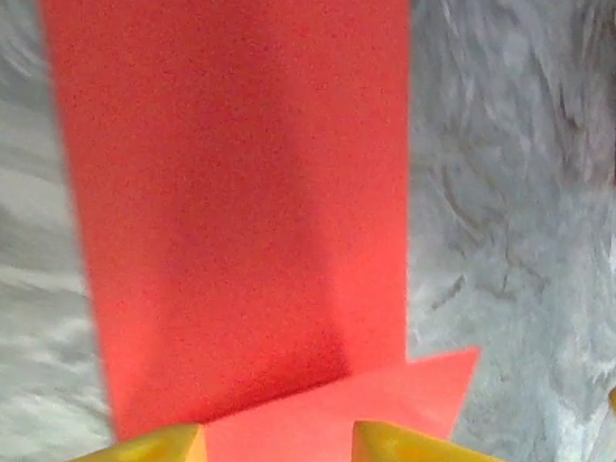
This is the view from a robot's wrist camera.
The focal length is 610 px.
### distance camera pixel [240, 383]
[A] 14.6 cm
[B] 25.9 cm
[A]

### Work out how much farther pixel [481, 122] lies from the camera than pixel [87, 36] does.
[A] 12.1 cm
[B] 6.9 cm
[A]

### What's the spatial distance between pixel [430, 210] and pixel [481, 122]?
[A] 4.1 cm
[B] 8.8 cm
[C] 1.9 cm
[A]

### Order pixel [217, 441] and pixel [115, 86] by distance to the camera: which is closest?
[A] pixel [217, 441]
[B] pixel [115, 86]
[B]

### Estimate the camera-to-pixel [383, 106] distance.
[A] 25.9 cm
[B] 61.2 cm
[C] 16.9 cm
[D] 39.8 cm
[C]

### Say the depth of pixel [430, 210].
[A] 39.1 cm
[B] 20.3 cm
[B]

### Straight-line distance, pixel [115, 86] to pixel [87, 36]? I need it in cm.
1.0 cm.

